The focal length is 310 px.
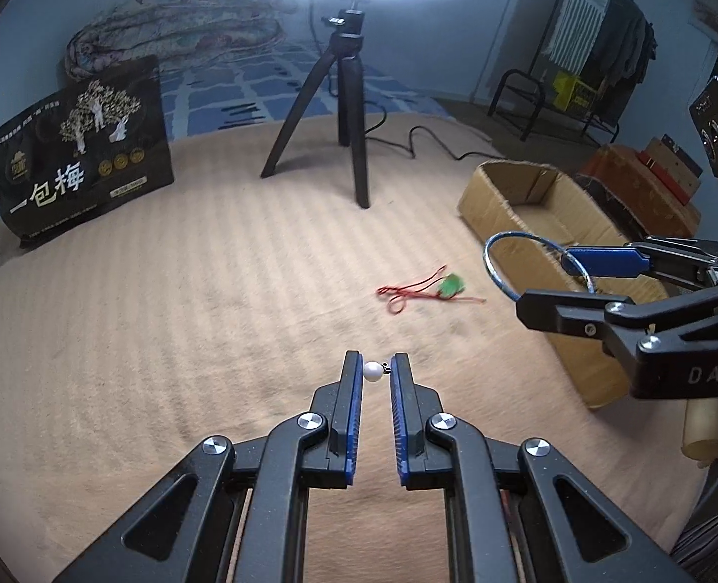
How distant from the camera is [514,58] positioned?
57.61 inches

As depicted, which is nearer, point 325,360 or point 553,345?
point 325,360

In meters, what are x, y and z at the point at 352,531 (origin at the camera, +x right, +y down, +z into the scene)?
(-0.006, 0.139, 0.138)

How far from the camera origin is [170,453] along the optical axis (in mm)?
146

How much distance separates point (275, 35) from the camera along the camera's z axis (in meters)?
0.689

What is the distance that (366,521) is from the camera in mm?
143

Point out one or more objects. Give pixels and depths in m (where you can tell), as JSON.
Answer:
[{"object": "metal rack", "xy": [542, 97], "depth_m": 1.213}, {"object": "small white pearl earring", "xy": [372, 371], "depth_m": 0.122}, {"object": "black printed bag", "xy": [80, 148]}, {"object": "tan blanket", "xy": [173, 318], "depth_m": 0.201}, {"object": "black tripod", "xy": [345, 118]}]

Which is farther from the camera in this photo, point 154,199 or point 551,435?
point 154,199

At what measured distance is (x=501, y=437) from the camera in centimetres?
18.3

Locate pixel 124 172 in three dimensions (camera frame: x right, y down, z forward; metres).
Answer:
(-0.252, -0.123, 0.240)

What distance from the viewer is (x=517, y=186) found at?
1.062ft

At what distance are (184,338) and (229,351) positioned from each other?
37 mm

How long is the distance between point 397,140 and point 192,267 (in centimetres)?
33.2

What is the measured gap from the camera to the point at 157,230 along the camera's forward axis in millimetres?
248

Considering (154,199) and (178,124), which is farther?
(178,124)

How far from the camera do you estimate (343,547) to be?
0.131 m

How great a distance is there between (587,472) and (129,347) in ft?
1.210

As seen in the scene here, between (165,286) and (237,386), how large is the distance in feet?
0.350
